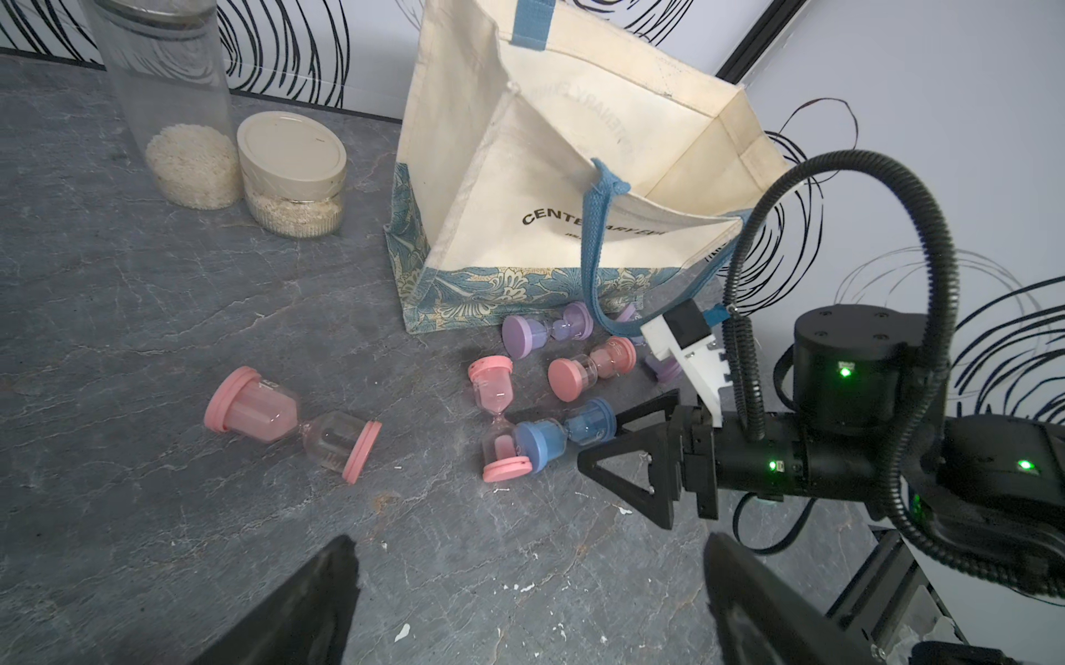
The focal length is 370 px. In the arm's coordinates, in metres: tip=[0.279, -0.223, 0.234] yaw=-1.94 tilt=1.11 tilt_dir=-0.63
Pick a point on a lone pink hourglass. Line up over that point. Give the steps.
Lone pink hourglass: at (290, 422)
Spot straight below the gripper: (385, 576)
Offset right in the picture ≈ -0.085 m
Offset up in the picture ≈ 0.087 m
Picture right, in the arm's axes = (cos(yaw), sin(yaw)) = (cos(-1.94), sin(-1.94)) = (-0.361, -0.933)
Picture up, in the arm's axes = (-sin(yaw), cos(yaw)) = (0.933, -0.361)
Move = offset right × picture right + offset up × picture up = -0.085 × (-0.361, -0.933) + 0.087 × (0.933, -0.361) = (0.112, 0.048) m
New position = tip + move = (0.279, -0.223) + (0.112, 0.048) = (0.391, -0.175) m
Length of the move = √(0.112² + 0.048²) = 0.122 m
Already lined up (within 0.02 m)? 0.122 ≥ 0.02, so no
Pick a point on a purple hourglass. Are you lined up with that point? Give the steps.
Purple hourglass: at (544, 333)
Spot straight below the gripper: (385, 576)
Offset right in the picture ≈ 0.120 m
Offset up in the picture ≈ 0.211 m
Picture right, in the arm's axes = (cos(yaw), sin(yaw)) = (cos(-1.94), sin(-1.94)) = (-0.361, -0.933)
Picture up, in the arm's axes = (-sin(yaw), cos(yaw)) = (0.933, -0.361)
Move = offset right × picture right + offset up × picture up = 0.120 × (-0.361, -0.933) + 0.211 × (0.933, -0.361) = (0.154, -0.188) m
New position = tip + move = (0.279, -0.223) + (0.154, -0.188) = (0.433, -0.411) m
Length of the move = √(0.154² + (-0.188)²) = 0.243 m
Lined up (within 0.02 m)? 0.243 ≥ 0.02, so no
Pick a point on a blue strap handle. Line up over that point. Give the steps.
Blue strap handle: at (593, 252)
Spot straight below the gripper: (385, 576)
Offset right in the picture ≈ 0.084 m
Offset up in the picture ≈ 0.186 m
Picture right, in the arm's axes = (cos(yaw), sin(yaw)) = (cos(-1.94), sin(-1.94)) = (-0.361, -0.933)
Picture up, in the arm's axes = (-sin(yaw), cos(yaw)) = (0.933, -0.361)
Move = offset right × picture right + offset up × picture up = 0.084 × (-0.361, -0.933) + 0.186 × (0.933, -0.361) = (0.143, -0.146) m
New position = tip + move = (0.279, -0.223) + (0.143, -0.146) = (0.422, -0.369) m
Length of the move = √(0.143² + (-0.146)²) = 0.204 m
Already lined up (within 0.02 m)? 0.204 ≥ 0.02, so no
